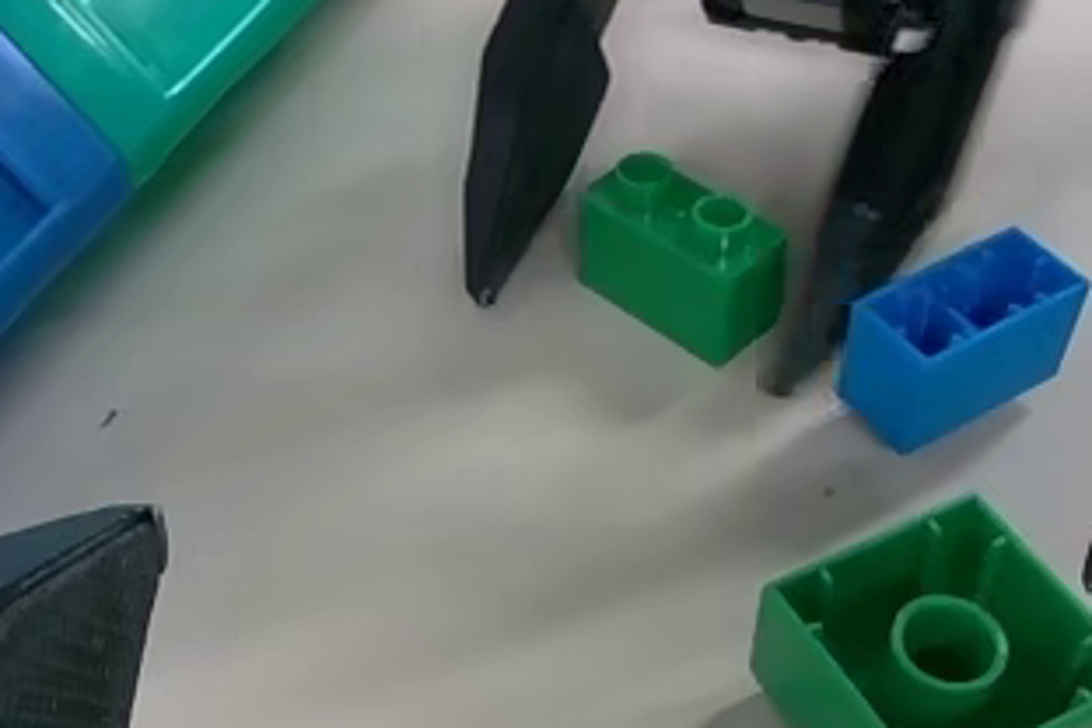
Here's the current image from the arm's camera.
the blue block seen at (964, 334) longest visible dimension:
38 mm.
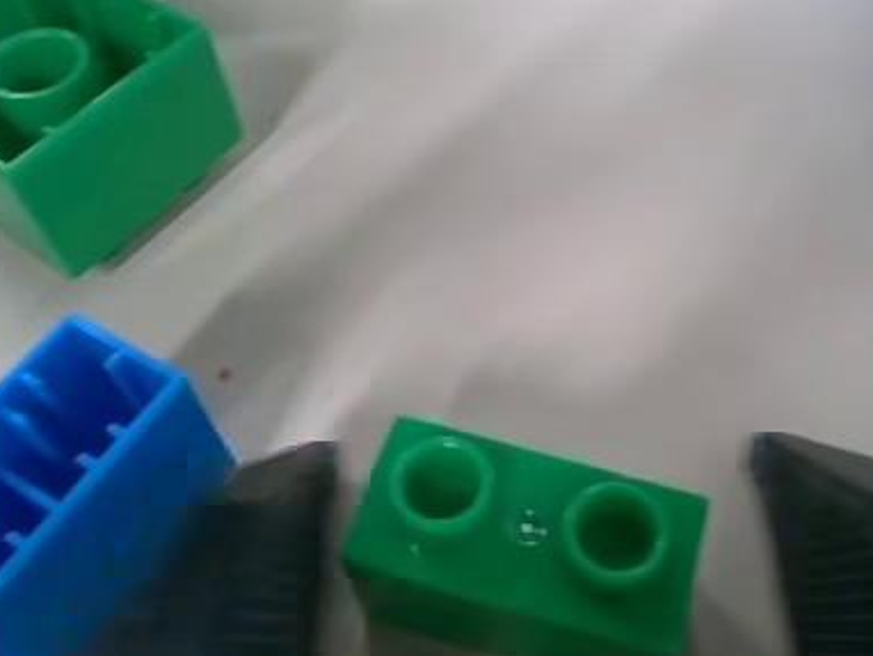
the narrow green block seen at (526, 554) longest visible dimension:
33 mm.
